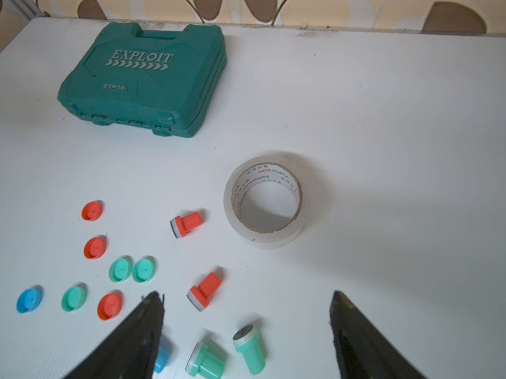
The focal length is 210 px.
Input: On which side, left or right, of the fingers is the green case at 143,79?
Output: left
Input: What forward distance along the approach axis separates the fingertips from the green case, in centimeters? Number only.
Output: 30.3
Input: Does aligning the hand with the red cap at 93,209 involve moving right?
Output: no
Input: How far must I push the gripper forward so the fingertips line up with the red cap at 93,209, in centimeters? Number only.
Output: 20.3
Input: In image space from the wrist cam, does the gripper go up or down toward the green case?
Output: up
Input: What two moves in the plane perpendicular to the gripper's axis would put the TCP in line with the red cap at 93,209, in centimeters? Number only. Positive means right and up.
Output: (-22.9, -8.3)
